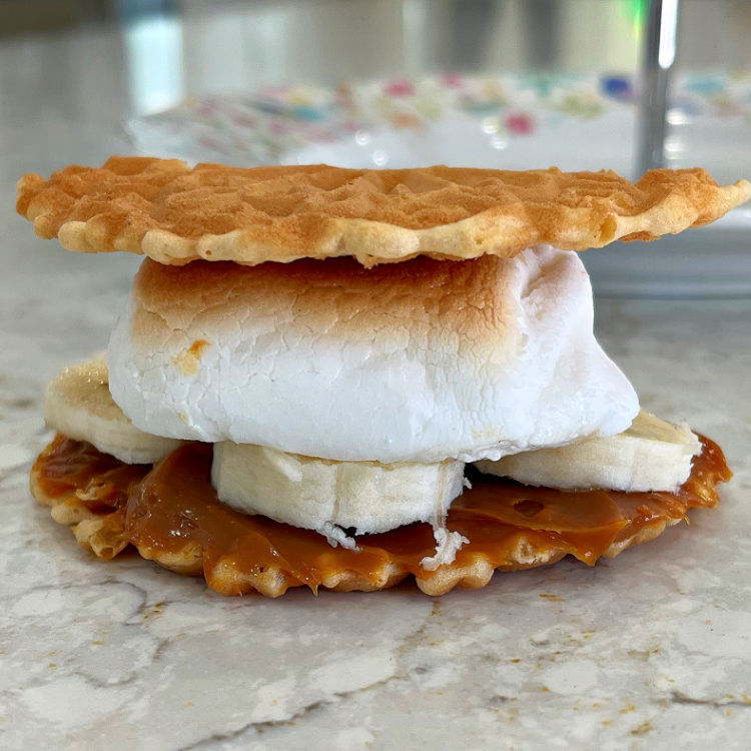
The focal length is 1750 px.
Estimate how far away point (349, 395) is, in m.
0.20
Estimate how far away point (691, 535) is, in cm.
21.9
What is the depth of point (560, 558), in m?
0.21
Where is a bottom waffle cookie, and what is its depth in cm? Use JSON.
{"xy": [306, 555], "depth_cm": 20.2}
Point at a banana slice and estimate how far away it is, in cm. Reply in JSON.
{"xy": [333, 490], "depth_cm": 20.4}
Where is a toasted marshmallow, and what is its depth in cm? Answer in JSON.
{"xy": [371, 358], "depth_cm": 20.0}
